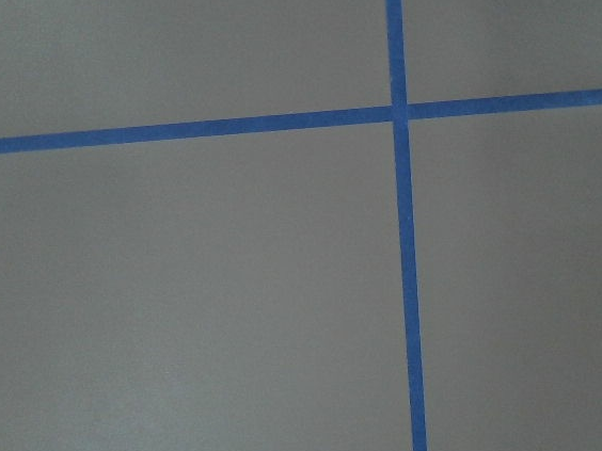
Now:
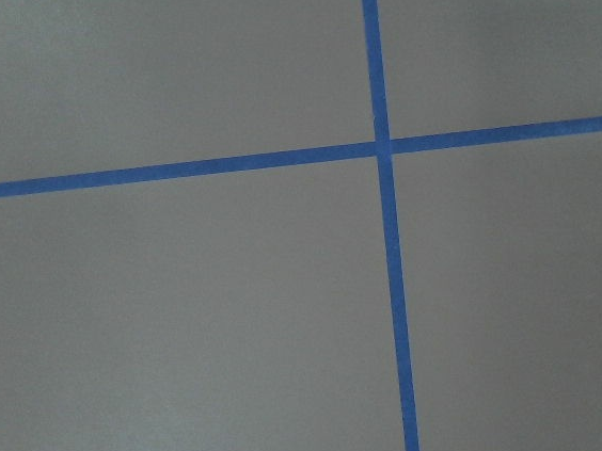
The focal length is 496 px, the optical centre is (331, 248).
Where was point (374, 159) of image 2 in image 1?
[389, 124]
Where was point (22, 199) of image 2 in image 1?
[19, 157]
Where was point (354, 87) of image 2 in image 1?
[372, 48]
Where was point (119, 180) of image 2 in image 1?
[120, 139]
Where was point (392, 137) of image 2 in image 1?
[409, 101]
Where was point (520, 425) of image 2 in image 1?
[528, 403]
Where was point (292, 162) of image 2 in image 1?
[304, 125]
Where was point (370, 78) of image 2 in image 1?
[389, 38]
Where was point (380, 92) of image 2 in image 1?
[398, 53]
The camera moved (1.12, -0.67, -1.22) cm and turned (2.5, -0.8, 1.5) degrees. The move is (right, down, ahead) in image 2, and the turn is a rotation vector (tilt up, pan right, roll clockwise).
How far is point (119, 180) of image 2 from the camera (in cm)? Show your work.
Same point in image 1: (120, 139)
Lens distortion: small
Corrected for the turn = (120, 139) rotated by (-2.5, 0.8, -1.5) degrees = (127, 167)
Shift in y = 167 - 180 = -13 px
Pixels from centre = 167 - 248 = -81 px
Depth = (focal length · move down - pixels from centre · move ahead) / shift = (496 · (-0.67) - (-81) · (-1.22)) / (-13) = (-332.32 - 98.82) / (-13) = -431.14 / (-13) = 33.2 cm
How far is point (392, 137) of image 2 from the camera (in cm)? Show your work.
Same point in image 1: (409, 101)
Lens distortion: small
Corrected for the turn = (409, 101) rotated by (-2.5, 0.8, -1.5) degrees = (412, 122)
Shift in x = 412 - 392 = 20 px
Pixels from centre = 412 - 331 = 81 px
Depth = (focal length · move right - pixels from centre · move ahead) / shift = (496 · 1.12 - 81 · (-1.22)) / 20 = (555.52 - (-98.82)) / 20 = 654.34 / 20 = 32.7 cm
